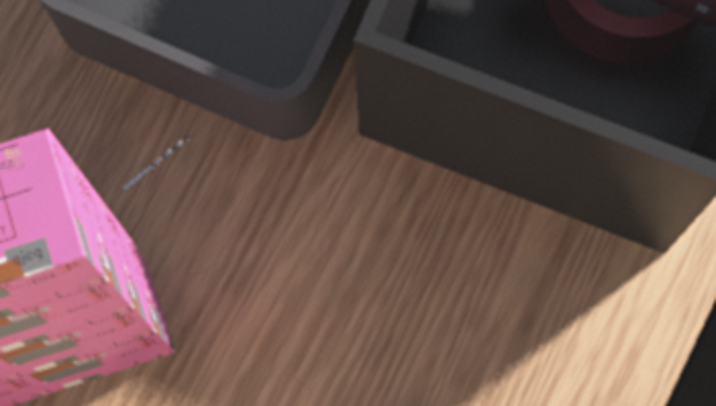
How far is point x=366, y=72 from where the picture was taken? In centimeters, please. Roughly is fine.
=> Around 81 cm
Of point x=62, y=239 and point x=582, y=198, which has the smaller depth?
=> Point x=62, y=239
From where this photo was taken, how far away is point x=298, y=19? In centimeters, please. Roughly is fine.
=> Around 95 cm
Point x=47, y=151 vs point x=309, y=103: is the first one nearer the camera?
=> Yep
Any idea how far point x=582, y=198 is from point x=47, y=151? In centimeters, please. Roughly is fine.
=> Around 35 cm
